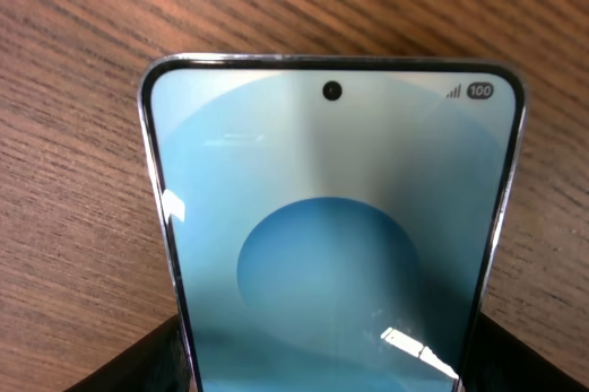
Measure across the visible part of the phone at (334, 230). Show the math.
Physical span ≈ 7.1 cm
Edges: (163, 230), (499, 230)
Span in the image = 499 - 163 = 336 px
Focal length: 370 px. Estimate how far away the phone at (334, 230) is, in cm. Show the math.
Distance from the camera = focal length * physical span / span in the image = 370 * 7.1 / 336 = 7.8 cm
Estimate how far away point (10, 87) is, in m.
0.072
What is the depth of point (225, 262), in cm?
7.9
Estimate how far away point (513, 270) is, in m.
0.091
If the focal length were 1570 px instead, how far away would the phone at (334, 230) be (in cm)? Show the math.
Distance from the camera = focal length * physical span / span in the image = 1570 * 7.1 / 336 = 33.2 cm
